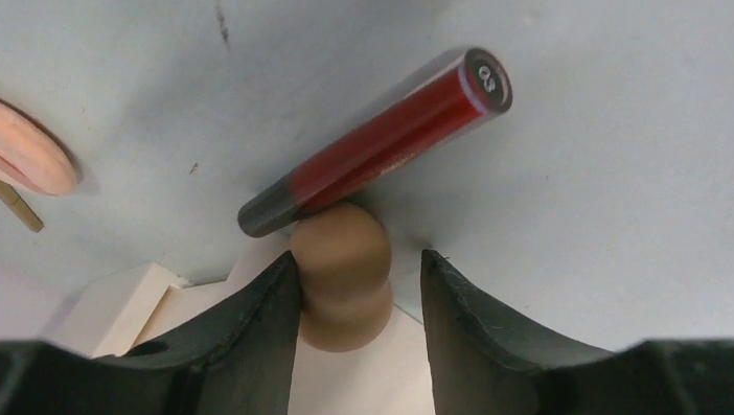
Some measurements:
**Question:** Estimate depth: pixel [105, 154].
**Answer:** Roughly 17.0 cm.

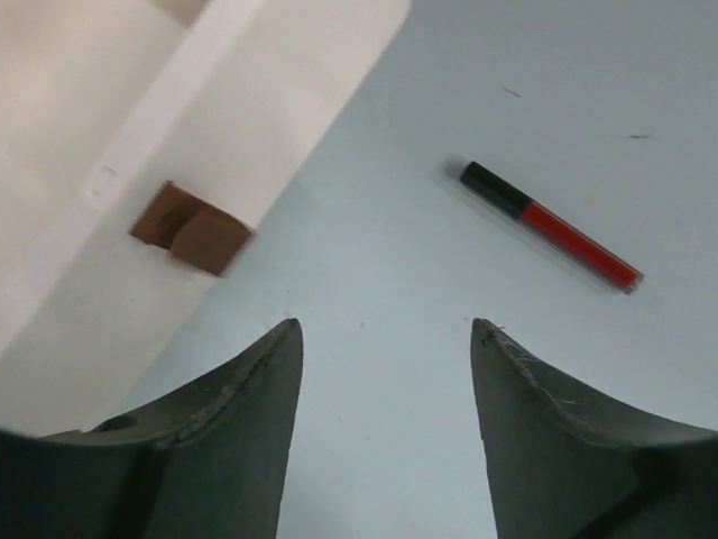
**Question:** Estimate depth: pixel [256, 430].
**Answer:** Roughly 9.8 cm.

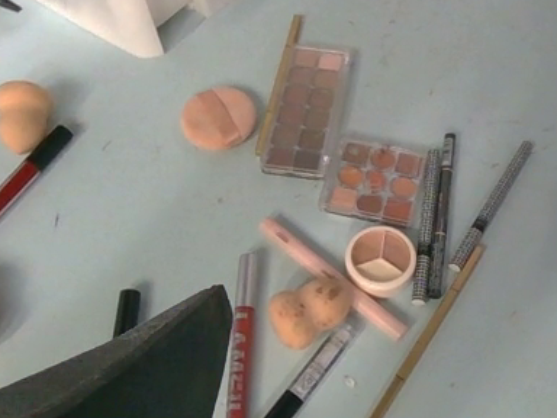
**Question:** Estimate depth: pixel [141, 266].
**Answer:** Roughly 46.3 cm.

